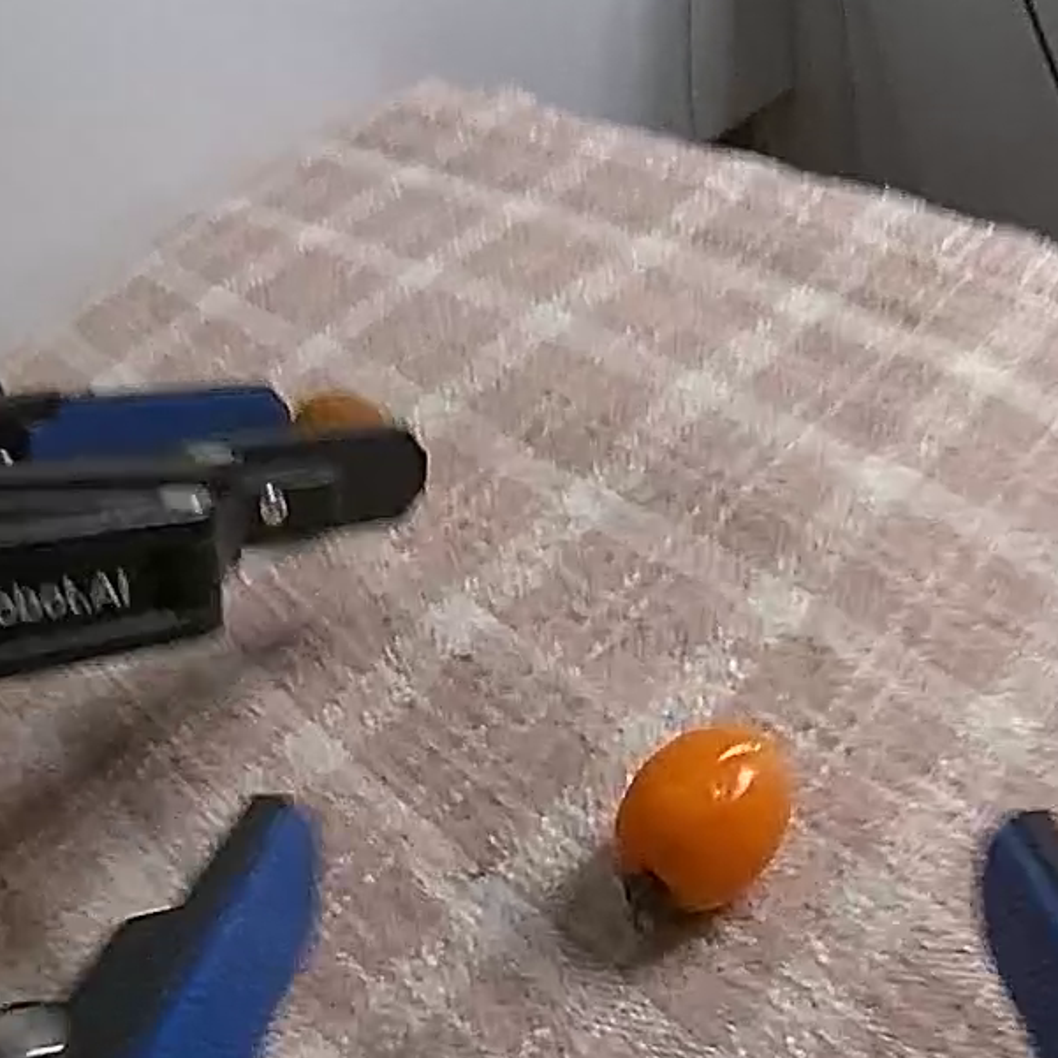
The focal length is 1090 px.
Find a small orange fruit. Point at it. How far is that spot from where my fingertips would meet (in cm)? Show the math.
Where the fingertips would meet: pixel (646, 833), depth ≈ 12.9 cm
Small orange fruit: pixel (705, 817), depth ≈ 15.2 cm
Forward = object depth - fingertip depth = 15.2 - 12.9 = 2.3 cm
Right of the fingertips ≈ 0.9 cm
Down from the fingertips ≈ 0.4 cm
Total distance = sqrt(forward^2 + right^2 + down^2) = sqrt(2.3^2 + 0.9^2 + 0.4^2) = 2.5 cm
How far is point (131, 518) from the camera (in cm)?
12.7
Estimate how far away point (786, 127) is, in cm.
63.2
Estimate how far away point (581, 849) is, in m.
0.17
